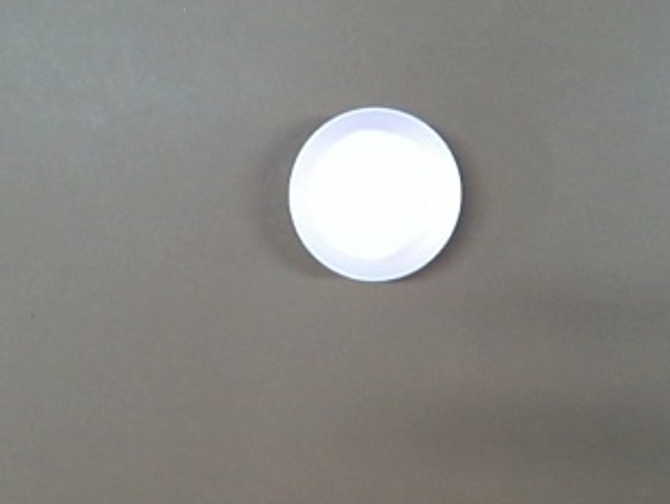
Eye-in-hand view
what is distance between the pale pink bowl near [374, 195] and the spot at pixel [83, 31]
(a) 54.0 cm (b) 118.3 cm (c) 11.3 cm (d) 24.7 cm
Answer: d
What's the depth of the pale pink bowl near [374, 195] in this frame?
(a) 13.0 cm (b) 28.4 cm (c) 62.2 cm
Answer: c
distance camera the spot at pixel [604, 416]
(a) 29.8 cm (b) 64.5 cm (c) 13.8 cm (d) 139.6 cm
Answer: b
How far is the spot at pixel [567, 401] from where the picture was taken?
(a) 30.3 cm (b) 64.5 cm
Answer: b
Distance of the spot at pixel [39, 85] from the lens?
(a) 123.4 cm (b) 32.4 cm (c) 63.3 cm (d) 240.7 cm
Answer: c
Can you measure the spot at pixel [567, 401] to the spot at pixel [39, 85]?
(a) 10.9 cm (b) 22.6 cm (c) 46.7 cm
Answer: c
